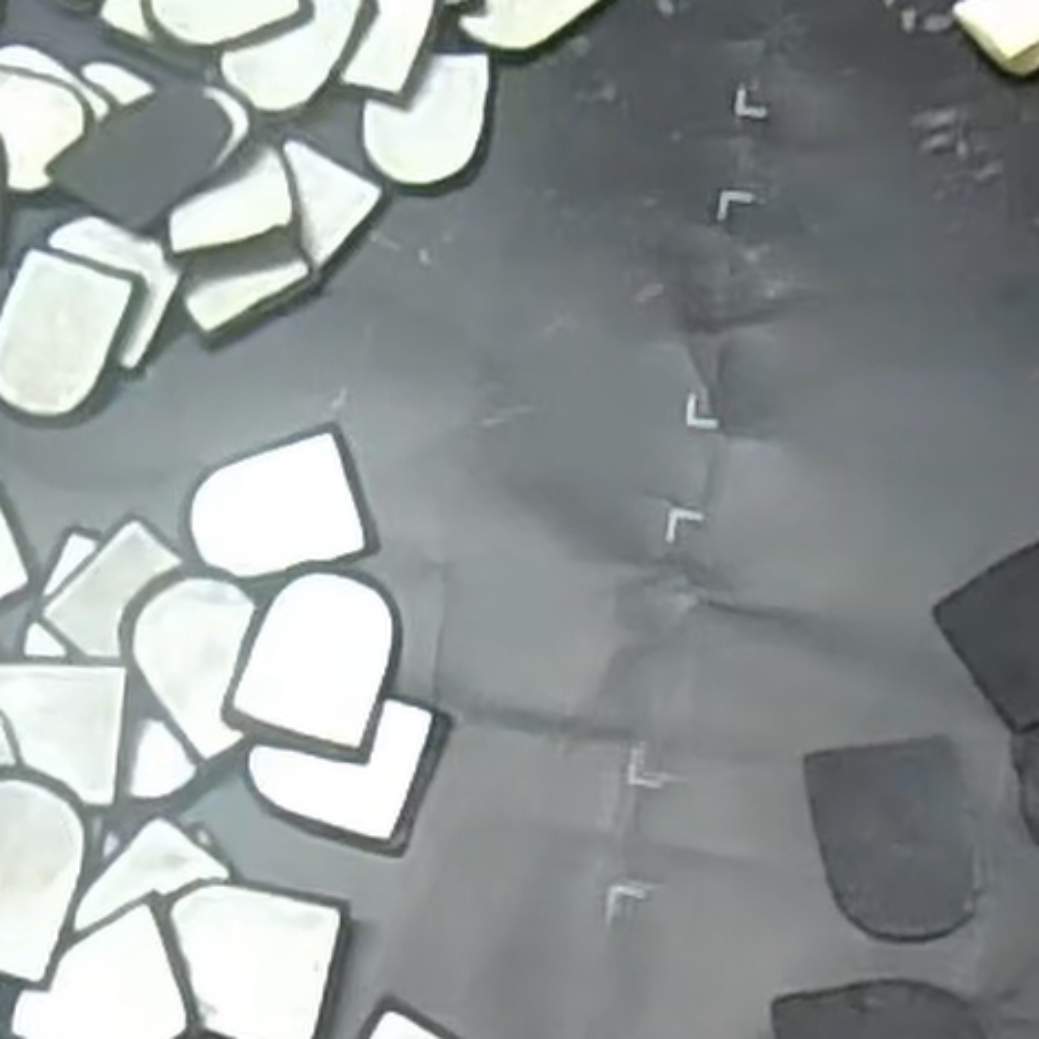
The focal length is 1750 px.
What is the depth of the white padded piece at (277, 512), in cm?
32.5
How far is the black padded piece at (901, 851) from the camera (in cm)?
30.5
